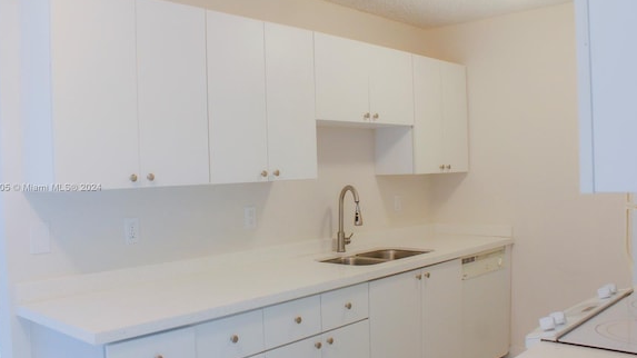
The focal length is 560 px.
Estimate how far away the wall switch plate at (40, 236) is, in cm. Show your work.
Edge pixels: (39, 221), (40, 254)
Actual size ≈ 13.3 cm
Size in pixels = √((40 - 39)² + (254 - 221)²) = 33 px
Distance = focal length · actual size / size in pixels = 560 · 13.3 / 33 = 225.7 cm
